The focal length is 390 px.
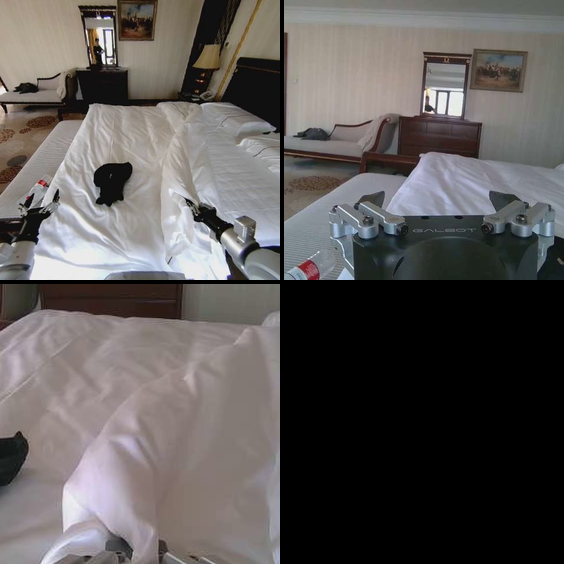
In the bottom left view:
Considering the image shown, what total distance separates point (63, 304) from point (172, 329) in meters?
1.98

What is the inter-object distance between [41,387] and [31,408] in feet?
0.39

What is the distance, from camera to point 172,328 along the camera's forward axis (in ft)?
4.97

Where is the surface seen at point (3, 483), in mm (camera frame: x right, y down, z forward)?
(-203, 88, 567)

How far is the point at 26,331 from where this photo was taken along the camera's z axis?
4.834 feet

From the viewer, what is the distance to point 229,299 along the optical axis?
349.0cm

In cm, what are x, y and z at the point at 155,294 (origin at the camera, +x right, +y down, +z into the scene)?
(11.0, -98.3, 310.0)

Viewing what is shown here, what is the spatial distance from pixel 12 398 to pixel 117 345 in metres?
0.48

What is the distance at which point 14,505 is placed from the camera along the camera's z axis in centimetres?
53.8

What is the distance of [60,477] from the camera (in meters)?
0.60

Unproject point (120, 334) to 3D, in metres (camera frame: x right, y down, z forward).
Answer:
(-0.068, -0.309, 1.399)

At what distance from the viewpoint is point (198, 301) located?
3533 millimetres

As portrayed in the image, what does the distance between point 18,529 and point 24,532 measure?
1.1 cm

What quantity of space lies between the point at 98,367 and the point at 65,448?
435mm

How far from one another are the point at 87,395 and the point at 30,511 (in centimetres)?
41.2

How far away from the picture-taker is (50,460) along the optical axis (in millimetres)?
651

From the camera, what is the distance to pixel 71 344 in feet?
4.13

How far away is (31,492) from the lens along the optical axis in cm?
56.6
